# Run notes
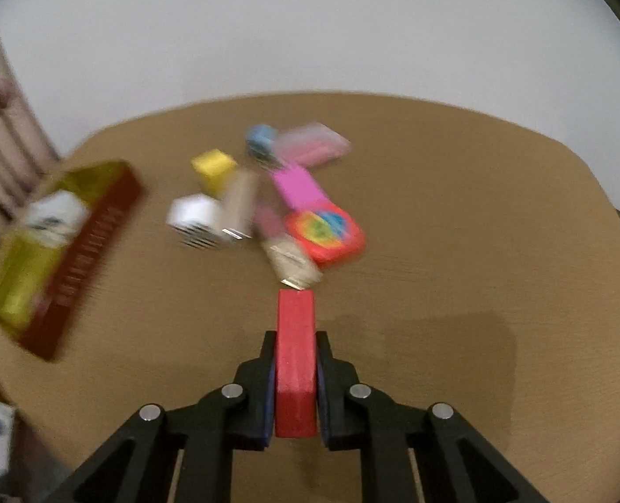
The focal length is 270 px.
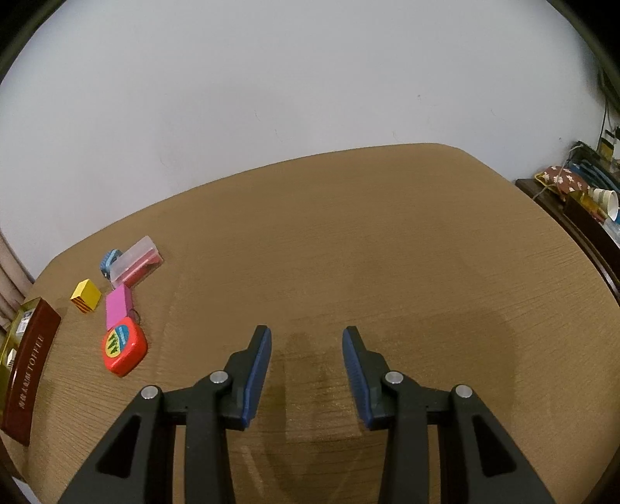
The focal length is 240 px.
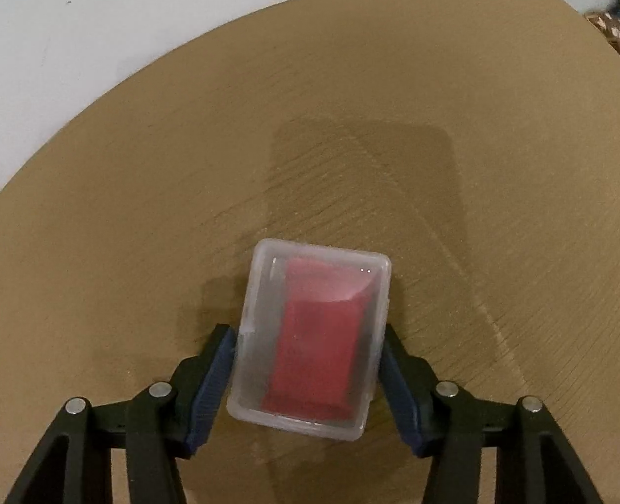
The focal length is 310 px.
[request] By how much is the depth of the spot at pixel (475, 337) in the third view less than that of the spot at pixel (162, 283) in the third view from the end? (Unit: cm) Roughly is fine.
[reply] 7 cm.
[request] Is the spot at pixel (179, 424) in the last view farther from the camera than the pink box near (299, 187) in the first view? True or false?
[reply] False.
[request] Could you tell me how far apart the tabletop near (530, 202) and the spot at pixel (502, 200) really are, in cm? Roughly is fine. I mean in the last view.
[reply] 2 cm.
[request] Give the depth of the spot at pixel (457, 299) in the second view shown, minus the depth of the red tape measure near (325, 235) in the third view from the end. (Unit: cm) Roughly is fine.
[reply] -4 cm.
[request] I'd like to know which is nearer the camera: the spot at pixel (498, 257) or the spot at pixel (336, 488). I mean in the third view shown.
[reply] The spot at pixel (336, 488).
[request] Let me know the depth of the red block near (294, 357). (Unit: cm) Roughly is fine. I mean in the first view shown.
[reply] 10 cm.
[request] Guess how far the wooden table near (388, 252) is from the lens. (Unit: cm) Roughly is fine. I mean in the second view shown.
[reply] 18 cm.
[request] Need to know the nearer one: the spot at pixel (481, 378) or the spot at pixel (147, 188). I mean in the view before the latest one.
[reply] The spot at pixel (481, 378).
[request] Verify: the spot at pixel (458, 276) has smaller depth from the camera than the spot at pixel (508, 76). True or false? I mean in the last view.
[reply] True.
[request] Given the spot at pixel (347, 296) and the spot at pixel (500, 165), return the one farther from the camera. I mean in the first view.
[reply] The spot at pixel (500, 165).
